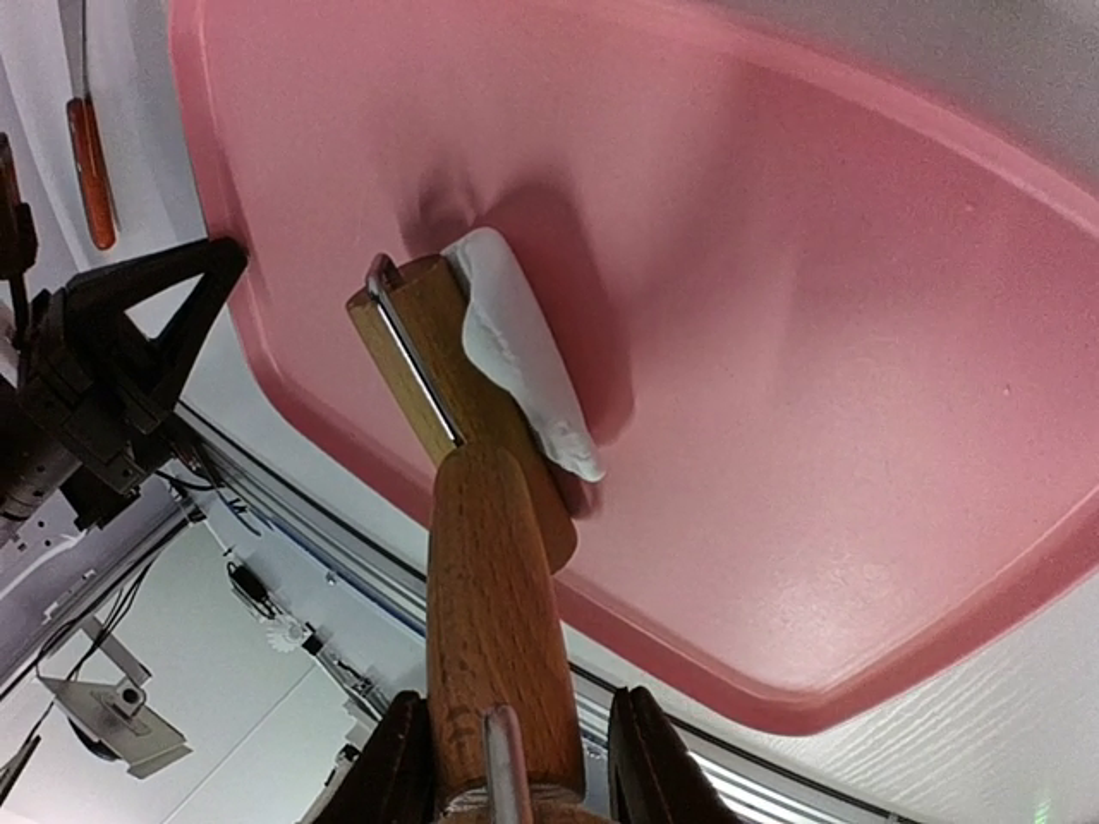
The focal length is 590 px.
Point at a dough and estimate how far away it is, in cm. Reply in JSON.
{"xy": [517, 352], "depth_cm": 14.1}
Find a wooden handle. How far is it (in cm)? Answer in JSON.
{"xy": [498, 601], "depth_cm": 9.9}
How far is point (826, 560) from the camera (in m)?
0.146
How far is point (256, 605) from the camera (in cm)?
87.8
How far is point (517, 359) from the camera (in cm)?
14.1
